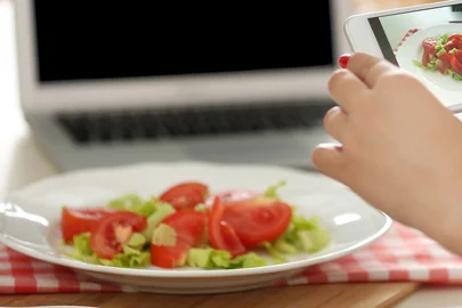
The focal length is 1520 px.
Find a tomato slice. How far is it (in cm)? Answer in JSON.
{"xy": [258, 219], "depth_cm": 96.9}
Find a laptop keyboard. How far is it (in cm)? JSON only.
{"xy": [189, 121], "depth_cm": 133.7}
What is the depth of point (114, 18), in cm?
135.8
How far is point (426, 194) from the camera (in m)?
0.833
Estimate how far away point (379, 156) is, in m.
0.840
